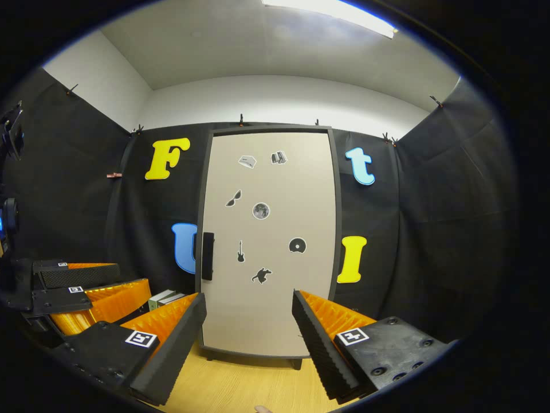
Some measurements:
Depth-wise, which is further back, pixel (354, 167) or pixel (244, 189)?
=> pixel (354, 167)
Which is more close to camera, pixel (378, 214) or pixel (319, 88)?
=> pixel (378, 214)
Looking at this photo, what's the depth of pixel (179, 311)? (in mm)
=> 94
